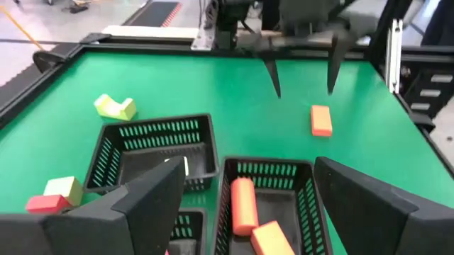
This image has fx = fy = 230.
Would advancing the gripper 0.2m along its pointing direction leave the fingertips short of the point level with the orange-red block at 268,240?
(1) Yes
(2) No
(2) No
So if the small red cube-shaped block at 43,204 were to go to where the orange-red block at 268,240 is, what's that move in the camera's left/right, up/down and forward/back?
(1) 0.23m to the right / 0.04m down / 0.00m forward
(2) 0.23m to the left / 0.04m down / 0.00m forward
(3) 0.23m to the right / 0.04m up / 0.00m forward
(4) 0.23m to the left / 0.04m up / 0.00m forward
(1) 0.23m to the right / 0.04m down / 0.00m forward
